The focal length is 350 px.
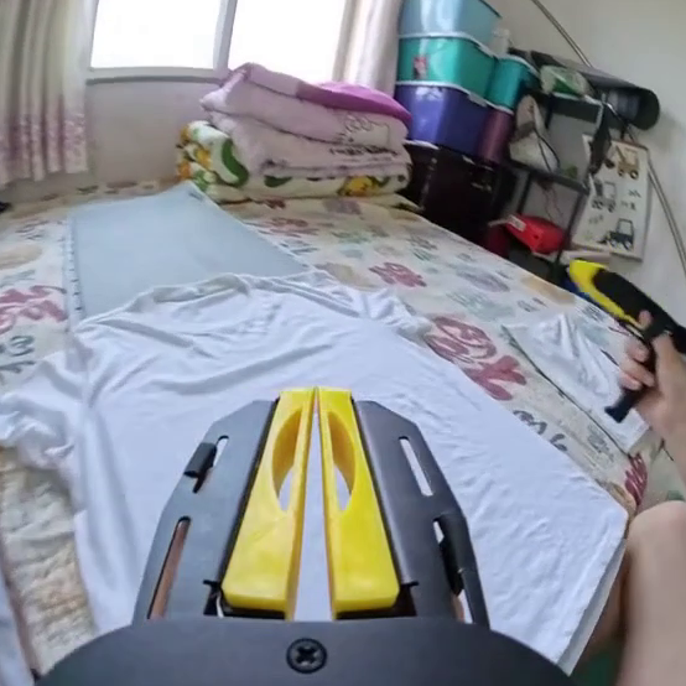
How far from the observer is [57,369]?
417 millimetres

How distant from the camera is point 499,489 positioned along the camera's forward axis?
1.253ft

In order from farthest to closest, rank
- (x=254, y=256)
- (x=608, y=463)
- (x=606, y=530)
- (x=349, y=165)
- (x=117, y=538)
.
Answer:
(x=349, y=165) → (x=254, y=256) → (x=608, y=463) → (x=606, y=530) → (x=117, y=538)

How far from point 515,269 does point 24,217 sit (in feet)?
6.713

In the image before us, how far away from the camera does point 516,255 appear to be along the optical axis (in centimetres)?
204.9

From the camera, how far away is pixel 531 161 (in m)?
1.880

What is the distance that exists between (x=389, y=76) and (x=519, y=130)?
87.5cm

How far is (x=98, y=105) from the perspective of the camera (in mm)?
1224

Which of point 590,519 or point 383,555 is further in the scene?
point 590,519

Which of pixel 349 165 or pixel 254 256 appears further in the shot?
pixel 349 165

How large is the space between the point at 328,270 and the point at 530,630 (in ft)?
2.632

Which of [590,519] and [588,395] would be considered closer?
[590,519]

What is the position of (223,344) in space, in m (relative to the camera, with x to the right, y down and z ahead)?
(-0.182, 0.001, 0.513)

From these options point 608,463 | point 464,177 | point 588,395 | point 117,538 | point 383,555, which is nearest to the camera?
point 383,555

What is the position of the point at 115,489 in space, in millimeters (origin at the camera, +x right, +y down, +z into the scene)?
(-231, 145, 286)

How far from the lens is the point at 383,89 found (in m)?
1.879

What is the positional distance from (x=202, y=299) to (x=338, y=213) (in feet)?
3.152

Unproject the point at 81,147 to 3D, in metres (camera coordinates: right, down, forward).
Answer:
(-1.193, -0.963, 1.212)

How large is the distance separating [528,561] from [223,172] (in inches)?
56.73

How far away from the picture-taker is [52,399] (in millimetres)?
366

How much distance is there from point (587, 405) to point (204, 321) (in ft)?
2.474

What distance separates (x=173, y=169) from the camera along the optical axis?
1647 millimetres

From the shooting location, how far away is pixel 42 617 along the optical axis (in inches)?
6.88
